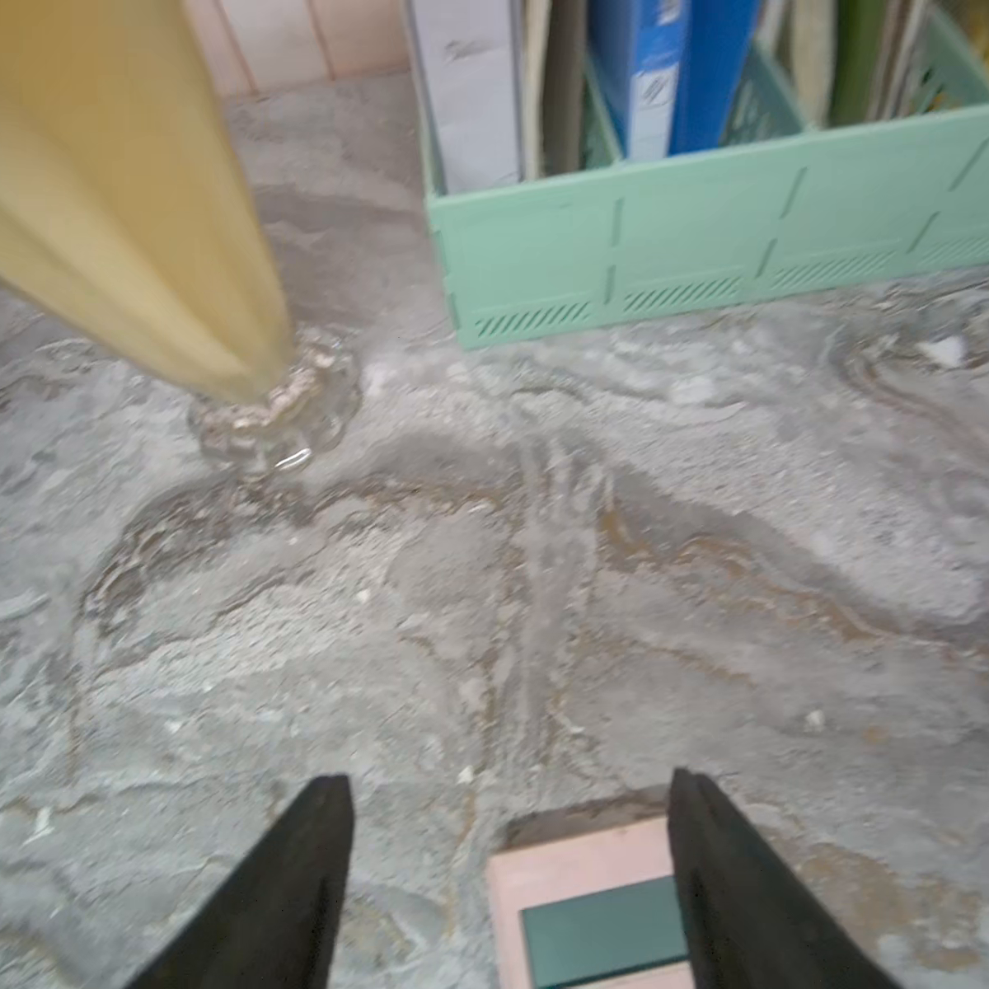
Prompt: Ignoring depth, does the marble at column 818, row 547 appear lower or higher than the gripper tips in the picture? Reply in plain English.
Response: The marble at column 818, row 547 is higher in the picture.

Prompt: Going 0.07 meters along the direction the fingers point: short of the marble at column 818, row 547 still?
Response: yes

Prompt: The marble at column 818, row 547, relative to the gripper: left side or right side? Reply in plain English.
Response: I'm going with right.

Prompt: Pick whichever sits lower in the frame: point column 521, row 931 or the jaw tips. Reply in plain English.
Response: In the frame, point column 521, row 931 appears lower than the jaw tips.

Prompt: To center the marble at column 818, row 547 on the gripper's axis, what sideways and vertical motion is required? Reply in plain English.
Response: It's 0.141 meters to the right and 0.051 meters down in the gripper's frame.

